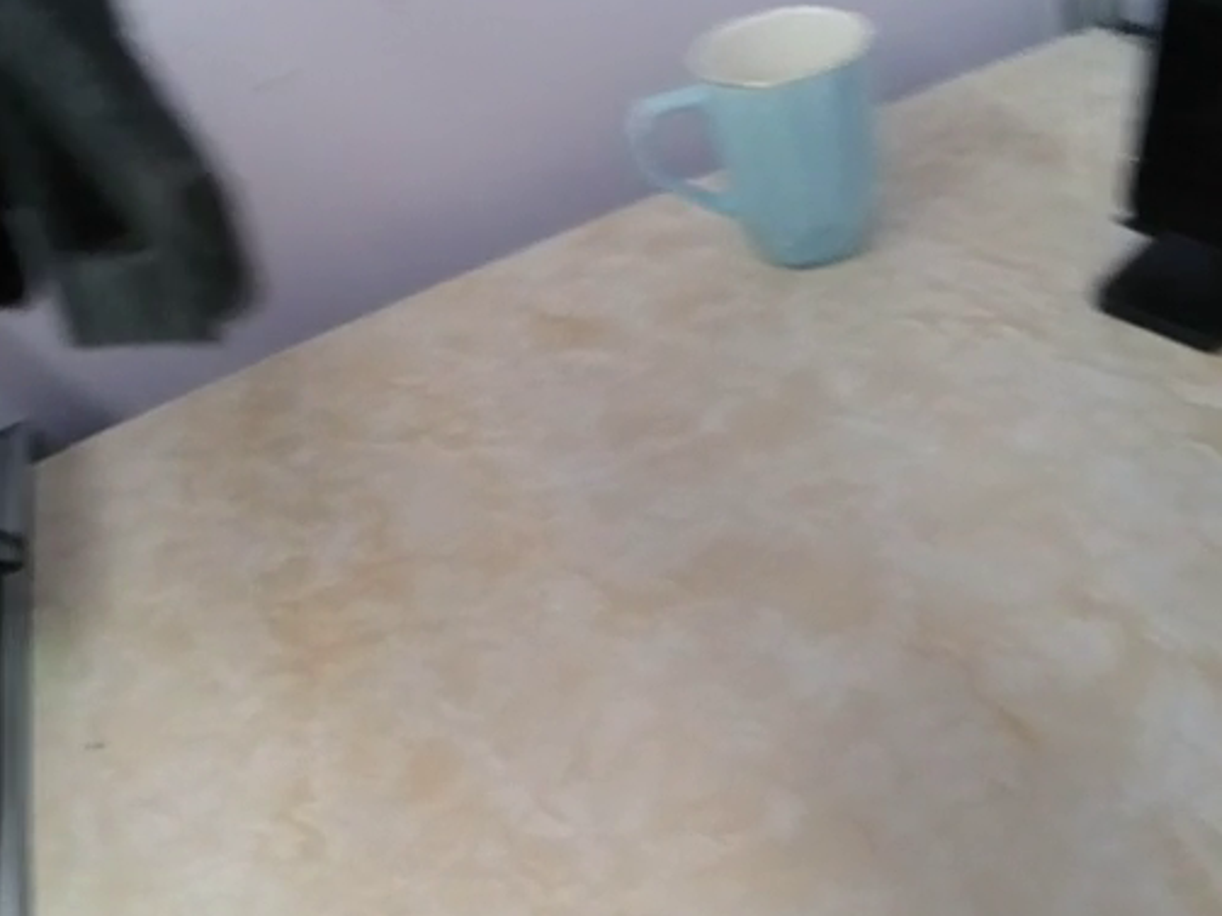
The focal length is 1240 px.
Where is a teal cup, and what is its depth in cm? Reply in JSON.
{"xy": [815, 149], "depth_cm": 55.6}
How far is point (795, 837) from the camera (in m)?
0.39
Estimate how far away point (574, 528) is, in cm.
52.4
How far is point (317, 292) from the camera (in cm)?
73.1
